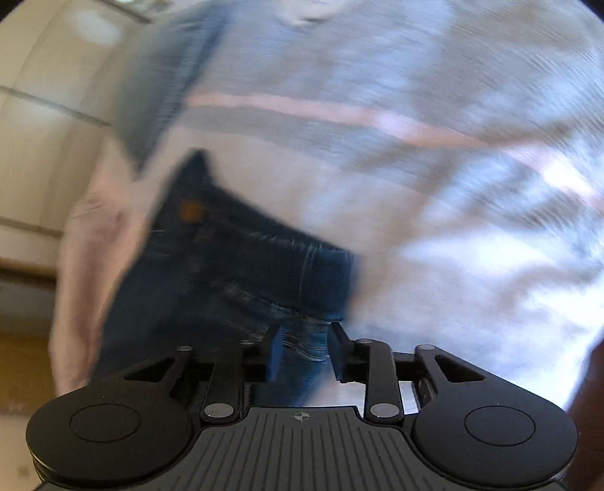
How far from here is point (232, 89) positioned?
1.217 feet

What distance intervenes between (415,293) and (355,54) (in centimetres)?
26.6

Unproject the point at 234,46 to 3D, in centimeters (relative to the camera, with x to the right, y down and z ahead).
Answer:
(-12.5, -39.0, 38.6)

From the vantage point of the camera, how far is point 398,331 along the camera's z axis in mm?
177

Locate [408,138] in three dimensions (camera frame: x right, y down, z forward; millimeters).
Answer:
(88, -105, 210)

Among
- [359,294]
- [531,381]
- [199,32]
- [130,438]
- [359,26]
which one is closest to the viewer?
[130,438]

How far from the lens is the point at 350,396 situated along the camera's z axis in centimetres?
18.7

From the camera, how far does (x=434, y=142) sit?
195mm

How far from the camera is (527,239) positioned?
131mm

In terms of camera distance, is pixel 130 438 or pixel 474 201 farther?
pixel 474 201

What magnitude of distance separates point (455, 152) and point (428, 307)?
0.118m

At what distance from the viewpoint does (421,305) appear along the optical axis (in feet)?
0.560

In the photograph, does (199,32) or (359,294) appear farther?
(199,32)

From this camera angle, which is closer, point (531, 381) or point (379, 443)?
point (379, 443)

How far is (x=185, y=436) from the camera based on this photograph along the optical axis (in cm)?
4.7

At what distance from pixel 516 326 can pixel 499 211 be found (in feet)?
0.235

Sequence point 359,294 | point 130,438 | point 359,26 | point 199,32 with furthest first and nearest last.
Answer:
point 199,32
point 359,26
point 359,294
point 130,438

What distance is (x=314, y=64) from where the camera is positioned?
28.7 centimetres

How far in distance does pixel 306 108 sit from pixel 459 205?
0.680ft

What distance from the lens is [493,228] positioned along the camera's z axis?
0.479 feet

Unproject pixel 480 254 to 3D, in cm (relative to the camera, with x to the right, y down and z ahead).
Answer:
(11.0, -0.5, 15.0)

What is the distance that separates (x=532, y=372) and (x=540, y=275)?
6.1 centimetres

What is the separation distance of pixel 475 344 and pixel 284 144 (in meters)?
0.264
